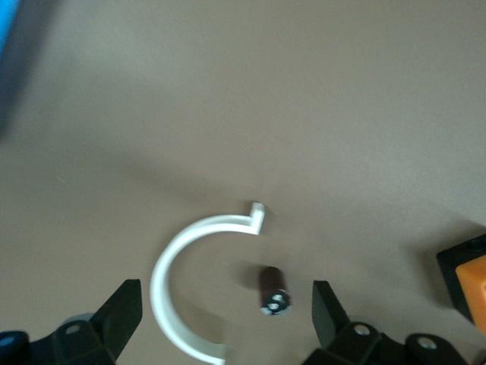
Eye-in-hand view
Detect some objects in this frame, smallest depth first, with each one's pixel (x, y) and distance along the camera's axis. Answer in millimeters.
1. dark brown cylinder: [275, 297]; 270 mm
2. orange and black box: [462, 266]; 276 mm
3. white curved plastic part: [165, 315]; 308 mm

